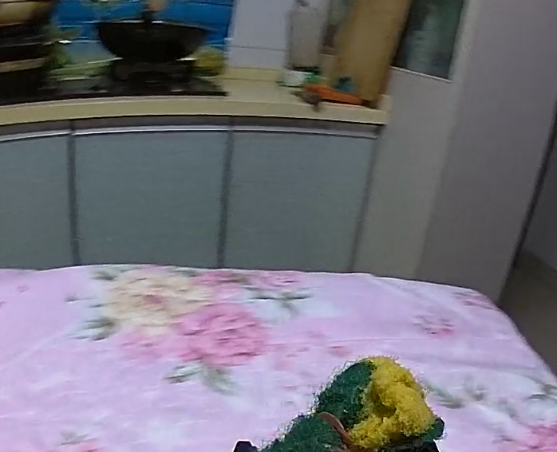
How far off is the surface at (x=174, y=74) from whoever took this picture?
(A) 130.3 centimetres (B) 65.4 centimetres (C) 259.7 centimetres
A

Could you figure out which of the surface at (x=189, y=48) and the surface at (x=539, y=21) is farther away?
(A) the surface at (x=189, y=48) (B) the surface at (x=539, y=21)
A

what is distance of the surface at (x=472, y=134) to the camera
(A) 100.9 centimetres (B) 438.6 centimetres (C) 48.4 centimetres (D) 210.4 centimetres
A

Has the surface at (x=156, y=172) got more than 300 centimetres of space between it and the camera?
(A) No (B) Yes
A

